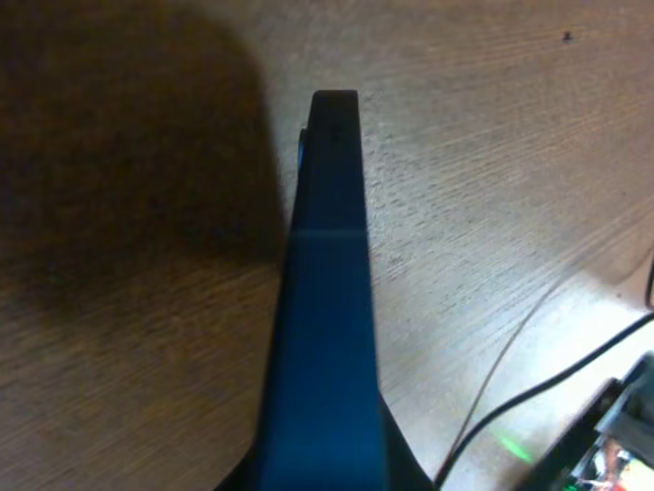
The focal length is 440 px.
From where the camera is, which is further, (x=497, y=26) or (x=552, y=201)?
(x=552, y=201)

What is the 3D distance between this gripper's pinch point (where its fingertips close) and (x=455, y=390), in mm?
147

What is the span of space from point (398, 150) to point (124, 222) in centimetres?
7.5

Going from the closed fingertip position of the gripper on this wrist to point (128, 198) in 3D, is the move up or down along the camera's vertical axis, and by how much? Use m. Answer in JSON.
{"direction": "up", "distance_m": 0.043}

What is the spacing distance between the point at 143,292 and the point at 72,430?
0.04 metres

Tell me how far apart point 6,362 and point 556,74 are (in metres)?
0.19

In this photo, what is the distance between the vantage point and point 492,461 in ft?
1.07

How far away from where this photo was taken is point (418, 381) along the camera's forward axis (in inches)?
7.55

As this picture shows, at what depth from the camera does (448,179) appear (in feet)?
0.48

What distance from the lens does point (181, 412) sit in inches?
4.50

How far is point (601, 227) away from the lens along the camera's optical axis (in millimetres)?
264

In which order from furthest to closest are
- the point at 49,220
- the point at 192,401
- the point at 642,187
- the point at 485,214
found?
the point at 642,187 > the point at 485,214 > the point at 192,401 > the point at 49,220

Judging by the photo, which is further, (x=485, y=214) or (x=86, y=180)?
(x=485, y=214)

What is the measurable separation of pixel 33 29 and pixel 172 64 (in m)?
0.02

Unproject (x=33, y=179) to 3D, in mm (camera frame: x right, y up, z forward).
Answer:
(-47, 11, 73)

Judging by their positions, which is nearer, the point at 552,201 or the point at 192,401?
the point at 192,401

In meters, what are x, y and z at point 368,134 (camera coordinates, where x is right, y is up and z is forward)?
(0.011, 0.029, 0.116)

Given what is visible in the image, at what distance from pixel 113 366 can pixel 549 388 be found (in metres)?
0.35

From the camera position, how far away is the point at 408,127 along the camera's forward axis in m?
0.12

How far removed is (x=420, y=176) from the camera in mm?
136

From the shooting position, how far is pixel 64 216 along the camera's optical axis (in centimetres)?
7.8

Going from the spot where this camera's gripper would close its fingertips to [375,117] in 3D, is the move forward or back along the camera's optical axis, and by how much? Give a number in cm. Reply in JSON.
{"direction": "forward", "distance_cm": 2.0}

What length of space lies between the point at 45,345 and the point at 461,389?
7.69 inches

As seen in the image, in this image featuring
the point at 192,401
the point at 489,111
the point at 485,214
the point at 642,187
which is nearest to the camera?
the point at 192,401

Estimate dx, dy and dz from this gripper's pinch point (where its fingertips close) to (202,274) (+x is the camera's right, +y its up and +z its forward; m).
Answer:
(-0.030, 0.027, 0.005)

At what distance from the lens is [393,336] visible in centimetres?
16.3

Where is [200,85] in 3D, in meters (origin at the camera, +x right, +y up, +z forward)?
(-0.023, 0.030, 0.083)
